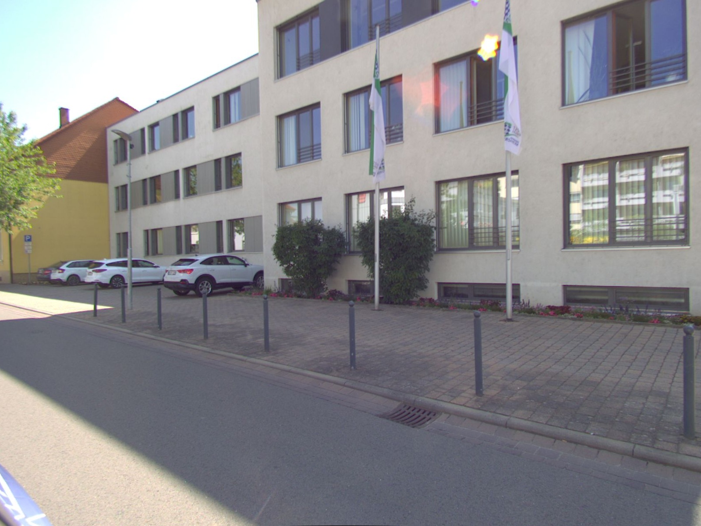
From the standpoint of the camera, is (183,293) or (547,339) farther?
(183,293)

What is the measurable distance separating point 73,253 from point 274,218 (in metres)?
21.5

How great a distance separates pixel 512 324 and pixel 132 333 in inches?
305

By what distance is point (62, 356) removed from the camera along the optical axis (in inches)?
278

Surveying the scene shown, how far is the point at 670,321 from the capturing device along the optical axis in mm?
8129

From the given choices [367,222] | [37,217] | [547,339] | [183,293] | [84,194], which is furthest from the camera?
[84,194]

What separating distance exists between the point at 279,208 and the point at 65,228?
2179cm

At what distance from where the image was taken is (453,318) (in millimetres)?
9558

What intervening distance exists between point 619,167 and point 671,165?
0.95 metres

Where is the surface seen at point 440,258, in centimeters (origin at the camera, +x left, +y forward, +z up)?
(-254, 1227, 12)

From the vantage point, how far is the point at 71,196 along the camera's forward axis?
30.5 meters

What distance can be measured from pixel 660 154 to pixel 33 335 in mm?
13562

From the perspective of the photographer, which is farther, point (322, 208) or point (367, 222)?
point (322, 208)

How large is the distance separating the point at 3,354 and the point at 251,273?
10782 millimetres

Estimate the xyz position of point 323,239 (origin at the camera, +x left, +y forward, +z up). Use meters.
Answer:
(0.85, 13.84, 0.71)

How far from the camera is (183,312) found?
40.4 ft

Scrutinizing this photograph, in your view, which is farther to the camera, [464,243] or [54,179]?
[54,179]

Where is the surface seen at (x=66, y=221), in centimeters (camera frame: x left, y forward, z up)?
(1973, 3021, 284)

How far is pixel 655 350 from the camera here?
6355 mm

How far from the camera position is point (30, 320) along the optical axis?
11624 millimetres

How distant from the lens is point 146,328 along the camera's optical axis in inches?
381

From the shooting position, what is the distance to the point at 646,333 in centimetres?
737

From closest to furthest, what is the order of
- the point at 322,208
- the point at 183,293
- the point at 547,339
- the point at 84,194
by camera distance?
the point at 547,339 < the point at 322,208 < the point at 183,293 < the point at 84,194
